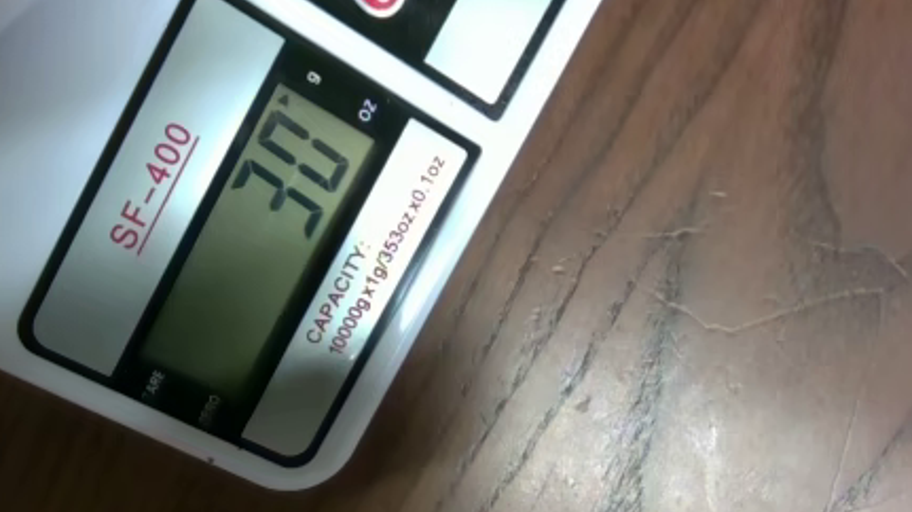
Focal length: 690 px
Question: If you swept your gaze across the photo from one side edge to the other, which edge, left or right, should you start from to reach the display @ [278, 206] as late as possible?
Answer: Right

Question: Looking at this photo's reflection in a mirror, which side of the picture is the display on, right or left?
Answer: Right

